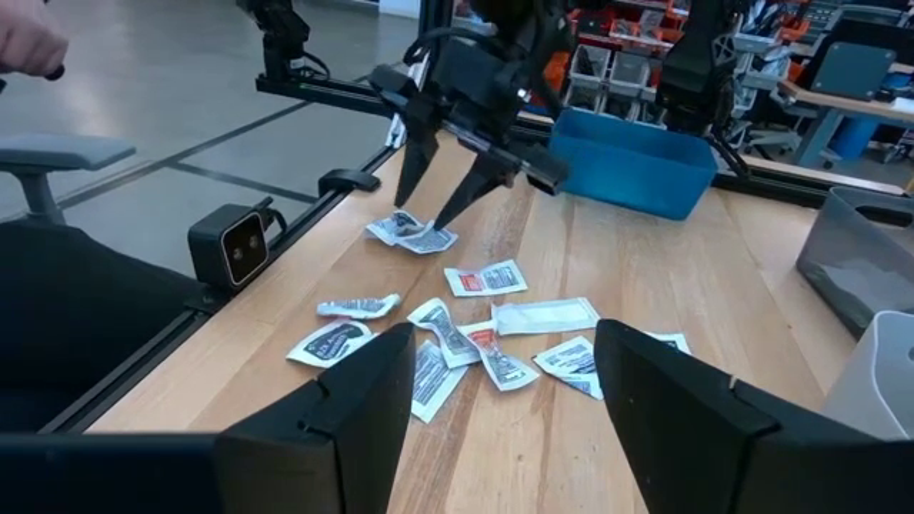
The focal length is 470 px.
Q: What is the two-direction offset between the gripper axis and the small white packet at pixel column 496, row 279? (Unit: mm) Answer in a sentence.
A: In the tool frame, pointing the fingers straight at the small white packet at pixel column 496, row 279 calls for a shift of 18 millimetres right and 97 millimetres down.
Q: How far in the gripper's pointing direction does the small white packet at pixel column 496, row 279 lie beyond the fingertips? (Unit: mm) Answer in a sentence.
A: Moving straight along its axis, the tool tip reaches the level of the small white packet at pixel column 496, row 279 after 259 millimetres.
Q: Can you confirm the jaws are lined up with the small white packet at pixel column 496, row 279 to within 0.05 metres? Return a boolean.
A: false
